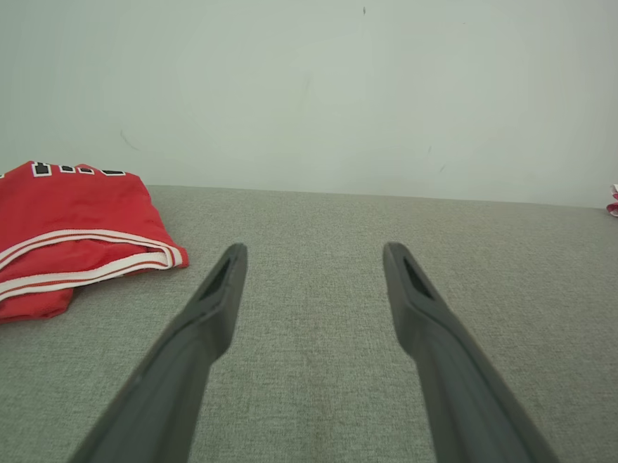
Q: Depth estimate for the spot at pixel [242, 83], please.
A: Maybe 53.0 centimeters.
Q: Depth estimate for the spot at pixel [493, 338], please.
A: Depth: 23.6 centimeters.
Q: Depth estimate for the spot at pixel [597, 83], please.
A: The camera is 55.4 centimeters from the spot at pixel [597, 83].
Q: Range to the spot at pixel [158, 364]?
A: The depth is 6.6 centimeters.
